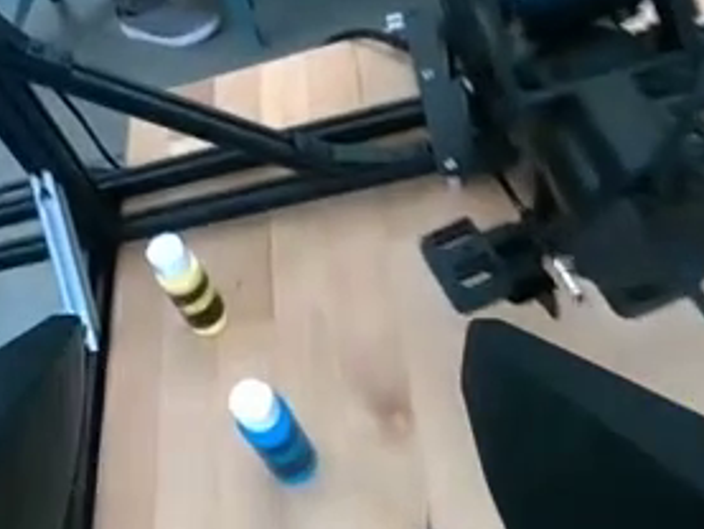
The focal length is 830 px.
Measure the spot at (623, 443) to the spot at (369, 146), straight line. Give it in inches.
Answer: 24.6 inches
What depth does the camera see the spot at (369, 146) at in inches?
Answer: 27.3 inches
hey which is further back, the spot at (623, 443) or the spot at (331, 324)
Answer: The spot at (331, 324)
What depth would a depth sensor at the camera report for the spot at (611, 441) in inches?
Answer: 3.2 inches
Now determine: the spot at (334, 377) or the spot at (255, 197), which is farther from the camera?
Answer: The spot at (255, 197)
What's the range from the camera to the spot at (265, 47) in inches?
Answer: 80.4 inches
